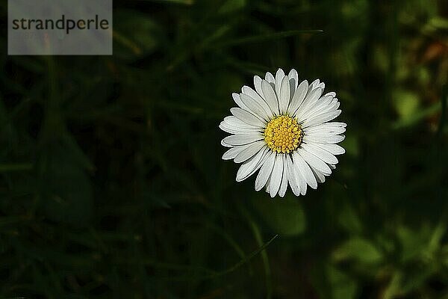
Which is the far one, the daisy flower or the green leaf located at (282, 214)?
green leaf
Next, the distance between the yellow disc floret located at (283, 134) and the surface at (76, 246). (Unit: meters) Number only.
0.060
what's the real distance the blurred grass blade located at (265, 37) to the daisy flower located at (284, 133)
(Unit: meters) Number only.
0.023
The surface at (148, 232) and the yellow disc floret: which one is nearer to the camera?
yellow disc floret
